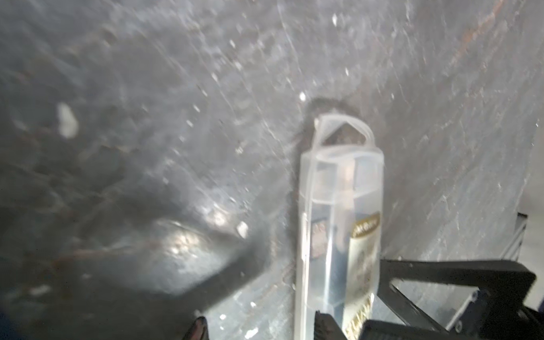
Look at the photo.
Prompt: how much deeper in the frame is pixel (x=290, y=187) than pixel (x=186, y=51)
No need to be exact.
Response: 0.03 m.

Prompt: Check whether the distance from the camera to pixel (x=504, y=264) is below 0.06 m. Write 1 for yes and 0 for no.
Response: 0

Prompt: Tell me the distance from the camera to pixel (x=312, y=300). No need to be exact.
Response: 0.11 m.

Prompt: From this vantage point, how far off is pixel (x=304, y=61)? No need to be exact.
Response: 0.10 m.

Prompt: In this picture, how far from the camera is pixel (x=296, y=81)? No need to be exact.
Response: 0.10 m.

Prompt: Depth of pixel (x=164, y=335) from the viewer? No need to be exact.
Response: 0.09 m.

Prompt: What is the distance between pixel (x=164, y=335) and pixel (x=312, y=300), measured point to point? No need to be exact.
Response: 0.06 m.

